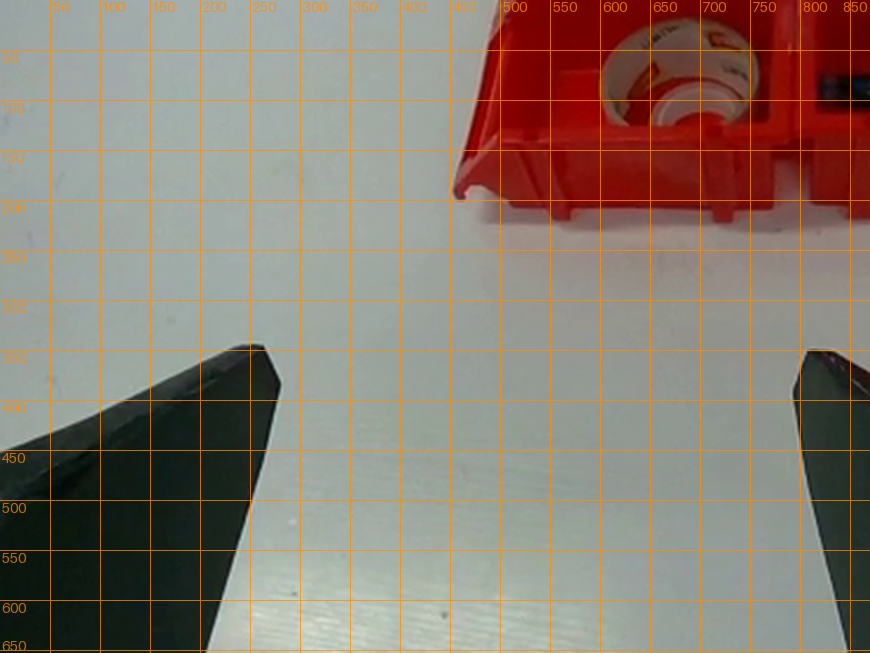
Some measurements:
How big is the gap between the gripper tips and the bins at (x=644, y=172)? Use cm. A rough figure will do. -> around 32 cm
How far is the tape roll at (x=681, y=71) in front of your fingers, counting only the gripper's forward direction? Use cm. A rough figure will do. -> around 33 cm
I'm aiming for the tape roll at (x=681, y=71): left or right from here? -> right
